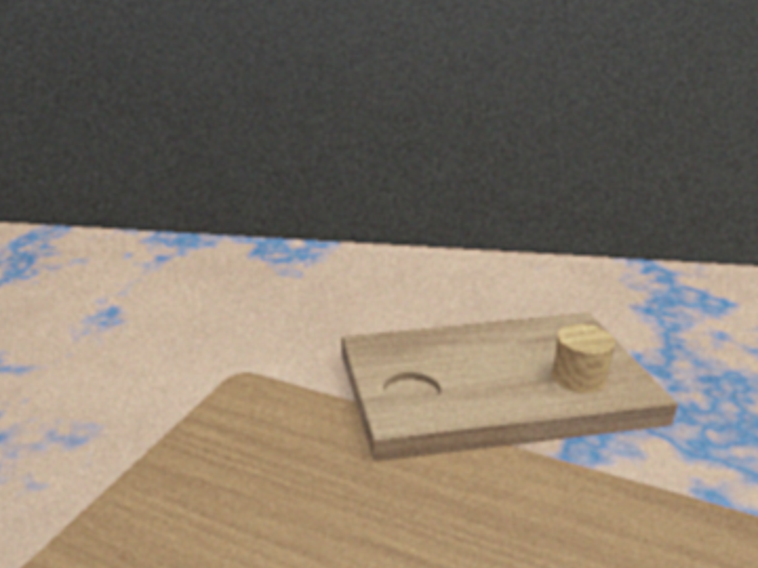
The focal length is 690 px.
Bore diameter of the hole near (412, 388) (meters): 0.02 m
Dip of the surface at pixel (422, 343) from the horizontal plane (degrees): 0 degrees
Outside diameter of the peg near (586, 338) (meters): 0.02 m
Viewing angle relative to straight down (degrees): 63 degrees
